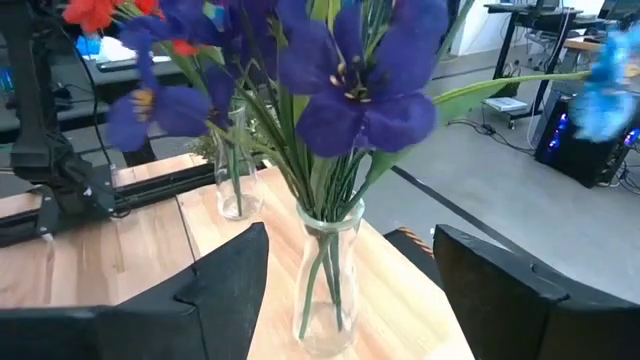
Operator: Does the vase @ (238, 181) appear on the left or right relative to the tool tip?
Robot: Left!
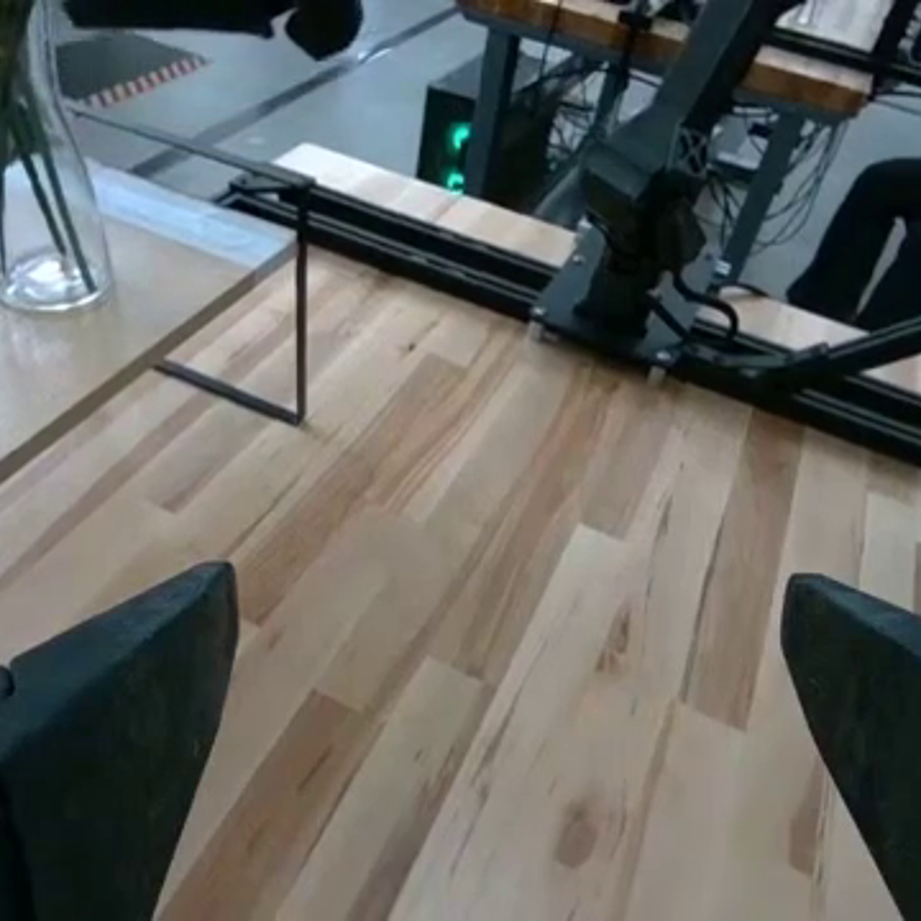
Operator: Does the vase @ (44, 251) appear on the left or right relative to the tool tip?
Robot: Left!
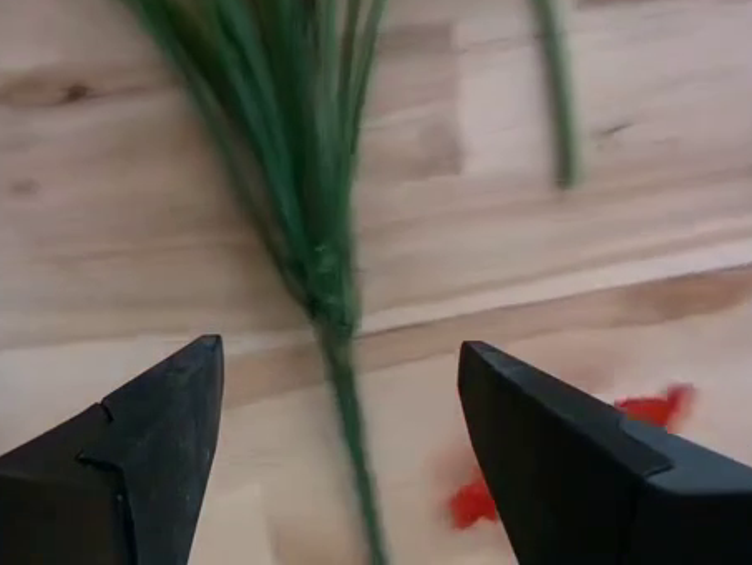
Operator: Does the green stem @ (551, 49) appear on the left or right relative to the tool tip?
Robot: Right!
